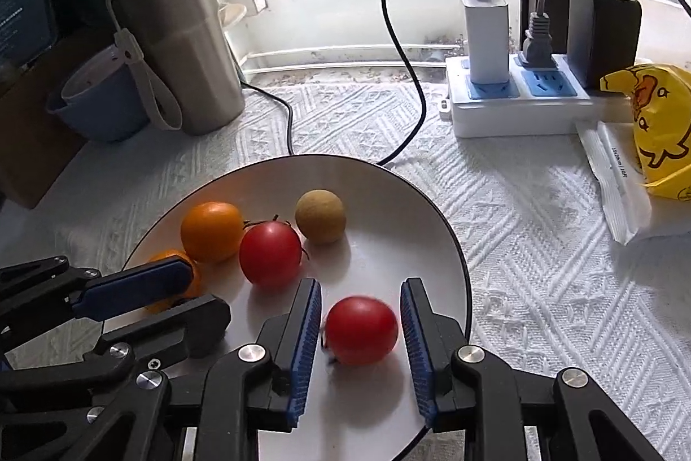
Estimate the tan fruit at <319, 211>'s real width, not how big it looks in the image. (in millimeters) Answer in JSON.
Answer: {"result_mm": 25}
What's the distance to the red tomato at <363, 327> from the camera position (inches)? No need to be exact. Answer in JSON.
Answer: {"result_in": 4}
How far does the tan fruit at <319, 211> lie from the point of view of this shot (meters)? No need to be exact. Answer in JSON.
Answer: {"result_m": 0.17}
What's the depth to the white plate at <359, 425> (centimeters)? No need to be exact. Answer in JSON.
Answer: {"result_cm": 11}
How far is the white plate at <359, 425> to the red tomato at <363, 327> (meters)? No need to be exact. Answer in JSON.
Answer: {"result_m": 0.04}
